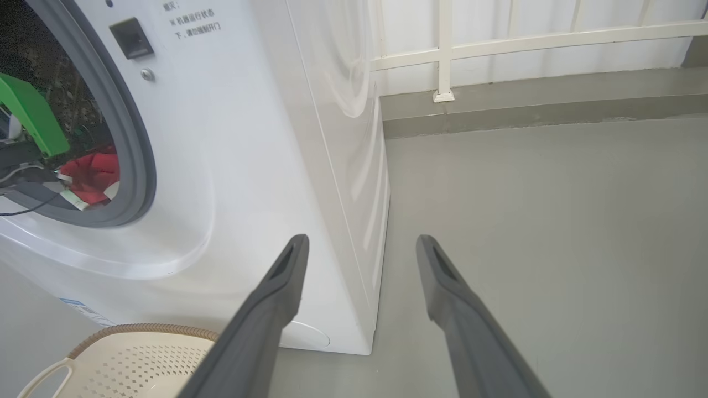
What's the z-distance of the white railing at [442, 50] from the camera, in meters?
0.81 meters

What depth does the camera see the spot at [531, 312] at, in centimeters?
42 centimeters

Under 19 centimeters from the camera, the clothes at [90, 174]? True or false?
false

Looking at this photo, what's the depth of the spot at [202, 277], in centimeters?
30 centimeters

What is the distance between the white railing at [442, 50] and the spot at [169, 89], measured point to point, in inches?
33 inches

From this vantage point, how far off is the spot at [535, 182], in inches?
25 inches

